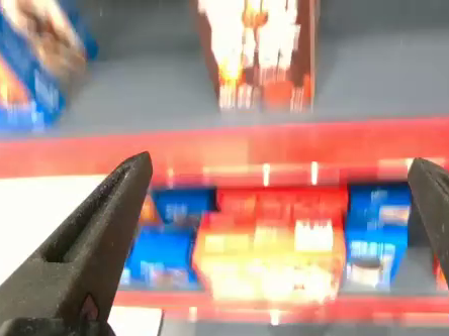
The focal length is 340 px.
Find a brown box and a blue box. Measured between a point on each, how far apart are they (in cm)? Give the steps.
Brown box: at (257, 31), depth ≈ 25.0 cm
Blue box: at (158, 268), depth ≈ 63.7 cm
Offset in the image plane ≈ 32.3 cm
Depth offset = 63.7 - 25.0 = 38.7 cm
Distance = √(offset in the image plane² + depth offset²) = √(32.3² + 38.7²) = 50.4 cm
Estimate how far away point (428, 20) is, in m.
0.363
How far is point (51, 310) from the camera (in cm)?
6.9
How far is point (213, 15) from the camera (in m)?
0.247
